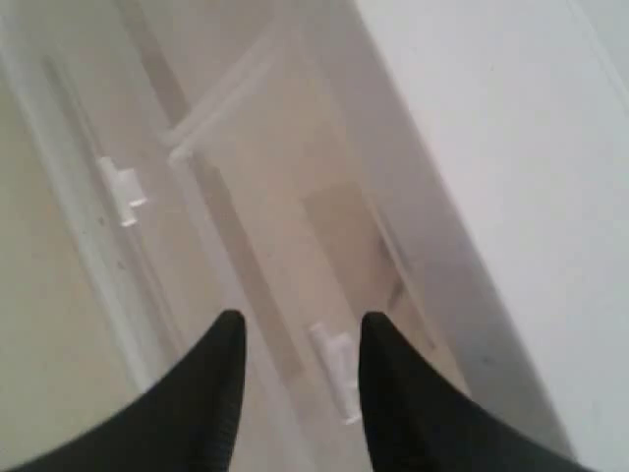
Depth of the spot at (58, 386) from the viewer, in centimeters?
25.0
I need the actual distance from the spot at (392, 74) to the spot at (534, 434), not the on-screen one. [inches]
3.3
